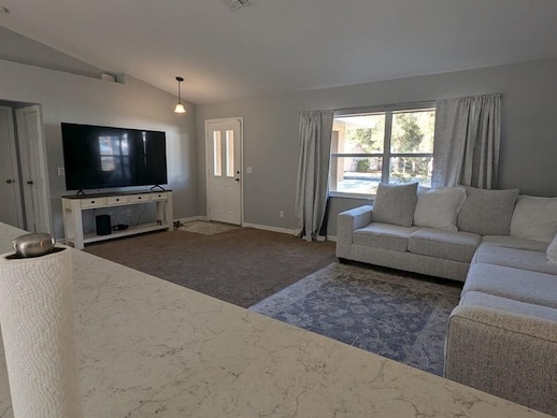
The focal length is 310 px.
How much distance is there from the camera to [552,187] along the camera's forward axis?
11.2ft

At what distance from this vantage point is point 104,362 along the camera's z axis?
25.6 inches

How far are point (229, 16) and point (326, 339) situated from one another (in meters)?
3.48

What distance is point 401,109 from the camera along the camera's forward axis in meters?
4.17

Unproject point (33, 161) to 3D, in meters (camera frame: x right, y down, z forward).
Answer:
(-3.58, -0.70, 4.60)

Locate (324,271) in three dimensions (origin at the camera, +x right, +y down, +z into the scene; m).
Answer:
(0.52, 0.70, 3.56)

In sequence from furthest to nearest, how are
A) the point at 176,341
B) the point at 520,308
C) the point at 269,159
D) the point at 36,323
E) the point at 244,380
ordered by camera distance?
the point at 269,159
the point at 520,308
the point at 176,341
the point at 244,380
the point at 36,323

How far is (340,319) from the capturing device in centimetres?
249

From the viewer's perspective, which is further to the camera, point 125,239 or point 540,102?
point 125,239

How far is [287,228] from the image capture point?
542 centimetres

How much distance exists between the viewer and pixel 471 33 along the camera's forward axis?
3009 millimetres

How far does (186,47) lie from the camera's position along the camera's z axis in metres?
4.02

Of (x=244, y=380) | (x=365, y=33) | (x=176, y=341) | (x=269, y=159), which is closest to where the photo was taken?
(x=244, y=380)

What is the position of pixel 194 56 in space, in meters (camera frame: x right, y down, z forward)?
(-1.15, -2.07, 4.23)

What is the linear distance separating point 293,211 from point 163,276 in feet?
8.25

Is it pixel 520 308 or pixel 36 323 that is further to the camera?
pixel 520 308

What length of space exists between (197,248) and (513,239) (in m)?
3.72

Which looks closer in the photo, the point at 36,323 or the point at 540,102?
the point at 36,323

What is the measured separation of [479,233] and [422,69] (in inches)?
81.2

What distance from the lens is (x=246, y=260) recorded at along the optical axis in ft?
12.9

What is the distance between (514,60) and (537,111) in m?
0.60

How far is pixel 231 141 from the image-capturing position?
592cm

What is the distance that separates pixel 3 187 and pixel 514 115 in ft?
22.6
